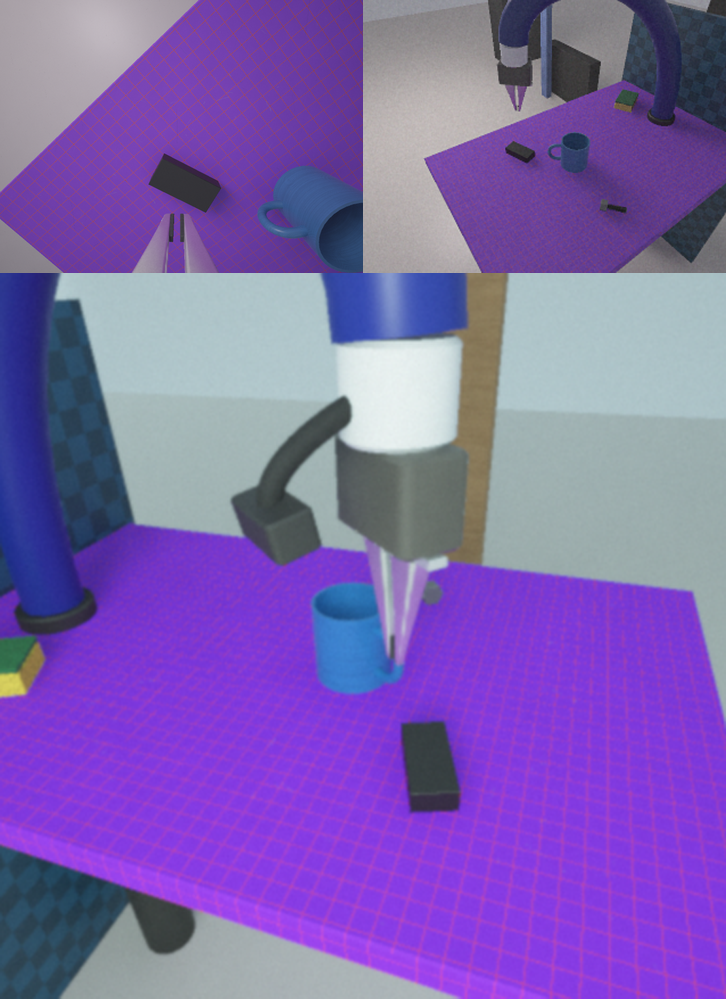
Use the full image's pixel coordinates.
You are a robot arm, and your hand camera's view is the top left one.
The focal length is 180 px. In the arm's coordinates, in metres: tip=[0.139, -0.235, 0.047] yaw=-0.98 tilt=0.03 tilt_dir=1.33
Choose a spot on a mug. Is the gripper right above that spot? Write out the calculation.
Mug: at (312, 209)
Spot straight below the gripper: (180, 152)
Offset right in the picture: about 0.131 m
Offset up in the picture: about -0.034 m
Picture right, in the arm's axes = (cos(yaw), sin(yaw)) = (cos(-0.98), sin(-0.98)) = (0.557, -0.830)
Picture up, in the arm's axes = (-sin(yaw), cos(yaw)) = (0.830, 0.557)
Move = offset right * picture right + offset up * picture up = 0.131 * (0.557, -0.830) + (-0.034) * (0.830, 0.557) = (0.045, -0.128) m
New position = tip + move = (0.139, -0.235) + (0.045, -0.128) = (0.184, -0.363) m
Length of the move = sqrt(0.045^2 + (-0.128)^2) = 0.136 m
Lined up (within 0.02 m)? 0.136 >= 0.02, so no
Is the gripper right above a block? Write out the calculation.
Block: at (185, 183)
Spot straight below the gripper: (180, 152)
Offset right in the picture: about 0.006 m
Offset up in the picture: about -0.032 m
Picture right, in the arm's axes = (cos(yaw), sin(yaw)) = (cos(-0.98), sin(-0.98)) = (0.557, -0.830)
Picture up, in the arm's axes = (-sin(yaw), cos(yaw)) = (0.830, 0.557)
Move = offset right * picture right + offset up * picture up = 0.006 * (0.557, -0.830) + (-0.032) * (0.830, 0.557) = (-0.023, -0.023) m
New position = tip + move = (0.139, -0.235) + (-0.023, -0.023) = (0.116, -0.258) m
Length of the move = sqrt((-0.023)^2 + (-0.023)^2) = 0.033 m
Lined up (within 0.02 m)? 0.033 >= 0.02, so no
